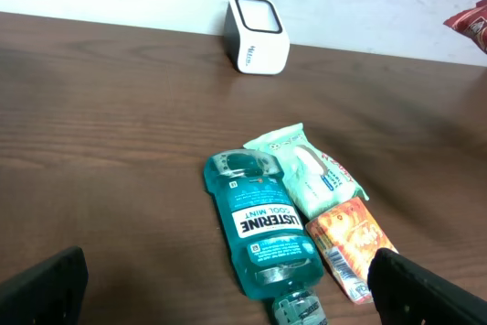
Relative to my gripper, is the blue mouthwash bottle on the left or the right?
Right

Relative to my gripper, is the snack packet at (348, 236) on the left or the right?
Right

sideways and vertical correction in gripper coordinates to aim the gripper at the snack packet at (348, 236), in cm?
Right 9.9 cm / down 8.7 cm

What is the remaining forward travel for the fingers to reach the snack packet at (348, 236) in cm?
11.6 cm

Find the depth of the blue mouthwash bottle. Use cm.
21.1 cm

